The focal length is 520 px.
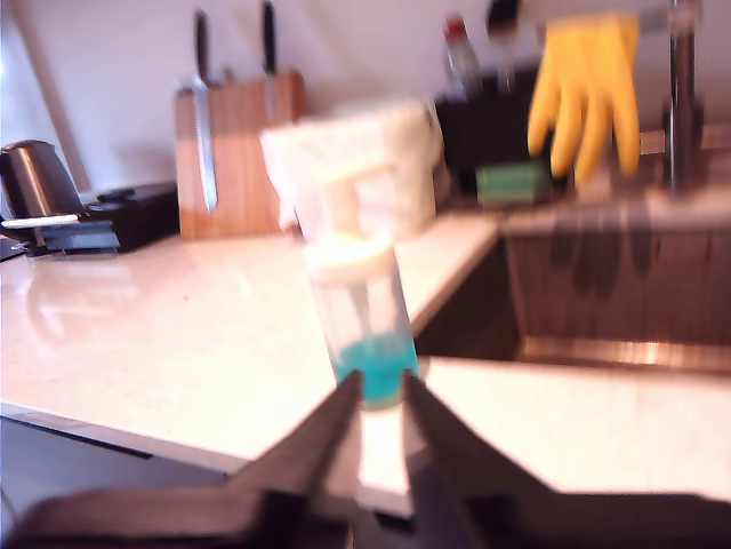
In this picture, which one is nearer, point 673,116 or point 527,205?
point 673,116

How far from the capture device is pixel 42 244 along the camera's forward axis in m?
1.12

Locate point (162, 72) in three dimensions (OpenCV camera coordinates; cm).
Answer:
(-45.0, -43.4, 112.2)

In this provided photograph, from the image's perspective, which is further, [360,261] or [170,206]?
[170,206]

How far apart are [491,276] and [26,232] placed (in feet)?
3.25

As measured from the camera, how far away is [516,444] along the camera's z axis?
296mm

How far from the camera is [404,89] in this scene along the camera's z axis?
0.89m

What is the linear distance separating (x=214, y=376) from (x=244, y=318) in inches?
4.71

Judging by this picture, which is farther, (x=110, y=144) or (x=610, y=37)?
(x=110, y=144)

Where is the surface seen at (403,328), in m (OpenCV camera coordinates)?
(0.021, 0.037, 0.353)

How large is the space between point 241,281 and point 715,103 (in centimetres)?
65.7

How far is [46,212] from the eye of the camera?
3.429ft

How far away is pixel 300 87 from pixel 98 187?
766 mm

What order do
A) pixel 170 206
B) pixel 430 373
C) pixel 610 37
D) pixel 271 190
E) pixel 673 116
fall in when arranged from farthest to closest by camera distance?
pixel 170 206 → pixel 271 190 → pixel 673 116 → pixel 610 37 → pixel 430 373

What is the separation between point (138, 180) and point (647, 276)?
113.5 cm

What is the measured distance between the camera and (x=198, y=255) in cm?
87.5

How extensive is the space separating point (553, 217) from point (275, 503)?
706mm

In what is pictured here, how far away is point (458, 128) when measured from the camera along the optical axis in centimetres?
73.5

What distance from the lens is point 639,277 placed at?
68.5cm

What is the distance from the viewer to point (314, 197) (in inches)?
29.28

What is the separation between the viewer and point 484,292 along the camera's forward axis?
2.255 ft

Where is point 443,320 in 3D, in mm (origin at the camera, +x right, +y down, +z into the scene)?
(78, 51, 567)

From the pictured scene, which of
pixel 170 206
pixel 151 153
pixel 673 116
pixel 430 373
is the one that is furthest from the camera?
pixel 151 153
